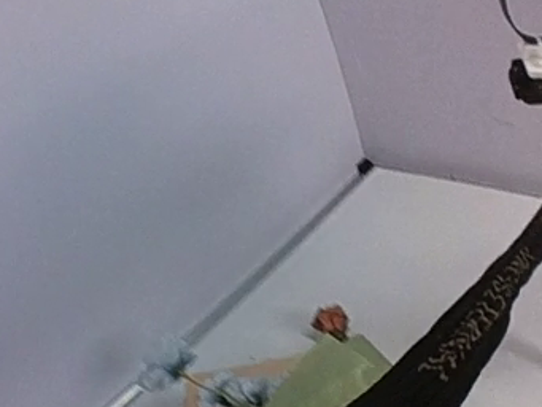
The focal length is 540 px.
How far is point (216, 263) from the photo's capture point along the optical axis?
83.5 centimetres

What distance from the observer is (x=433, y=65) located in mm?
844

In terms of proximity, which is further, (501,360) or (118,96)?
(118,96)

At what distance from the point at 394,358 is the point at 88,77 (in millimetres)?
512

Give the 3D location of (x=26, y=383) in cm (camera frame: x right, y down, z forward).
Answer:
(-31.3, 23.4, 62.2)

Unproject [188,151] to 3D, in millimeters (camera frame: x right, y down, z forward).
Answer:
(-116, -73, 757)

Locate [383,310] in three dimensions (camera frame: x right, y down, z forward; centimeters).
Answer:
(15.5, 14.2, 71.6)

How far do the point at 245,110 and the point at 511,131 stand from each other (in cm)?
42.4

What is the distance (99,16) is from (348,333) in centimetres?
51.5

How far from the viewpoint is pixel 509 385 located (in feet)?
1.822

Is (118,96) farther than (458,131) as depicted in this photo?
No

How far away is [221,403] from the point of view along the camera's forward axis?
608mm

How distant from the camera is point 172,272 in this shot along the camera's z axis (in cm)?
77.1

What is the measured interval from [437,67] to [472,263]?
317 millimetres

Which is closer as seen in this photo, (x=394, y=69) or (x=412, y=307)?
(x=412, y=307)

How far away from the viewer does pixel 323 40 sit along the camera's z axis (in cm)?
93.5

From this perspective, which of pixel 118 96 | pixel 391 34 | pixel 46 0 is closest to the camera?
pixel 46 0

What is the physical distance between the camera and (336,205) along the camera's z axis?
3.197 ft

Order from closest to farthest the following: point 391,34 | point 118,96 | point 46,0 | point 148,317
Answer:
point 46,0, point 118,96, point 148,317, point 391,34

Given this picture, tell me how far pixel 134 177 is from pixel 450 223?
1.588 ft

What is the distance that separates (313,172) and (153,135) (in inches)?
13.74

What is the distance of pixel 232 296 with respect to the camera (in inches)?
33.08

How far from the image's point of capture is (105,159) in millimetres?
663
